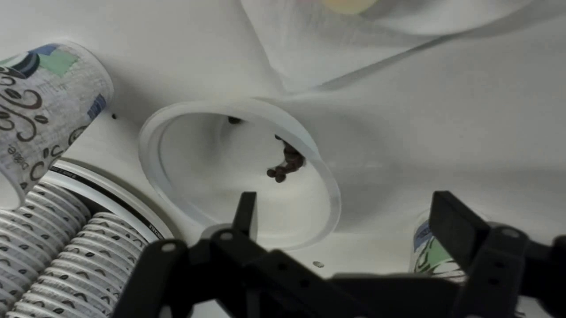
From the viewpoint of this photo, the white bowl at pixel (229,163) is 293 mm away.
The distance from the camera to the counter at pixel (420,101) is 212 mm.
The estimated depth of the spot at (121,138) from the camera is 321 mm.
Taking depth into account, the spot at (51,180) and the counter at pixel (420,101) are 373 mm apart.
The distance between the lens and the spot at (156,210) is 396 mm.
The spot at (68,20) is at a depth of 242 mm.
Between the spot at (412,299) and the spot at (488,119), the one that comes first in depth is the spot at (412,299).
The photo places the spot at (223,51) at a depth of 225 mm.
